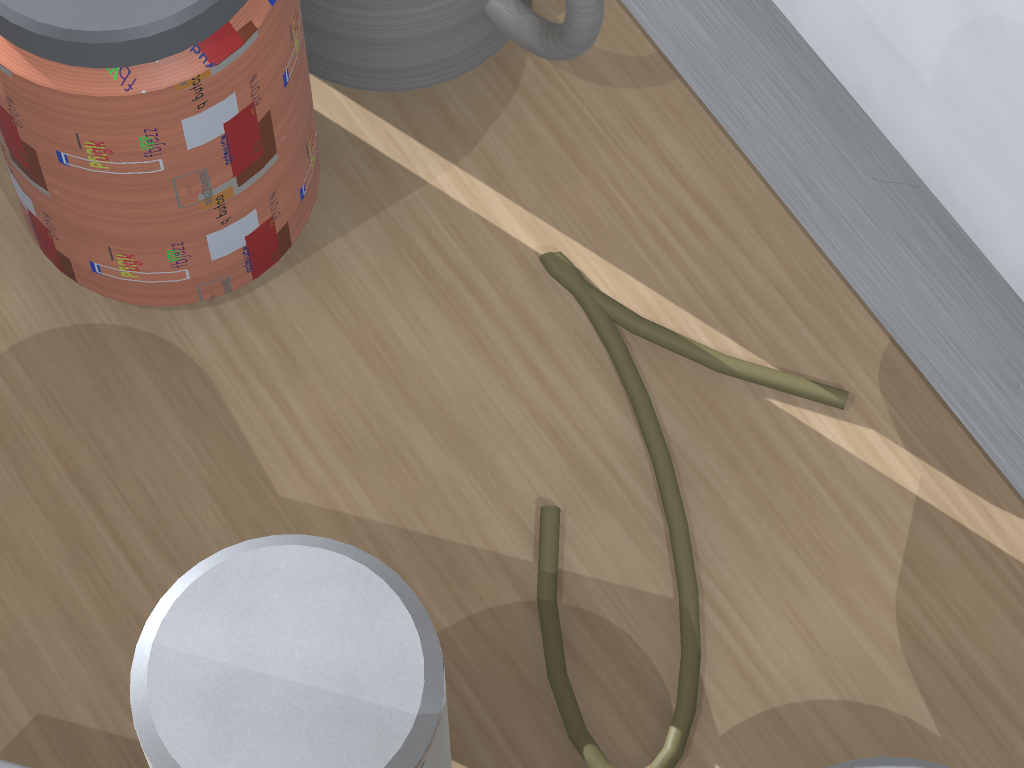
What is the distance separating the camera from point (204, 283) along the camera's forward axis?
0.751 m

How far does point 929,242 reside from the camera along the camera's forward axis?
57.12 inches

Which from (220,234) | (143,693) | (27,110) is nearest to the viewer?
(143,693)

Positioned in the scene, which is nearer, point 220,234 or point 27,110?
point 27,110

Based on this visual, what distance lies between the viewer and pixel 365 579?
603 millimetres

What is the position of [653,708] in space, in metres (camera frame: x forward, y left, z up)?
(0.719, -0.036, -0.082)

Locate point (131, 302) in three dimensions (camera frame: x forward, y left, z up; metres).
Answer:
(0.759, 0.101, 0.022)

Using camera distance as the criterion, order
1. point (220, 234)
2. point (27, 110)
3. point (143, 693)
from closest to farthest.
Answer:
point (143, 693)
point (27, 110)
point (220, 234)

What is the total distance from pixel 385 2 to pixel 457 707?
18.6 cm

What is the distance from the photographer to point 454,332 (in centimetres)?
76.3

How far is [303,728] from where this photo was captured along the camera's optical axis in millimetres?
590

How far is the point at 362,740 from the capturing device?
1.931 feet

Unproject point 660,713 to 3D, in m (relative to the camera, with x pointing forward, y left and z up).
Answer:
(0.718, -0.037, -0.083)

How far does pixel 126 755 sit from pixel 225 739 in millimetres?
132

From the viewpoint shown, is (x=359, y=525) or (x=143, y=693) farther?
(x=359, y=525)

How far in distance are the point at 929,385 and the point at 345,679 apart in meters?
0.227

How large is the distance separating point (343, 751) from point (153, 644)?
47mm

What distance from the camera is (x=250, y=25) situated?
665mm

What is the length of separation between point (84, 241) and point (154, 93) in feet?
0.271

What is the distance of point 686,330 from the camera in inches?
30.02

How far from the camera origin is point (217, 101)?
0.676m

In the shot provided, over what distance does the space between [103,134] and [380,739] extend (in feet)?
0.568
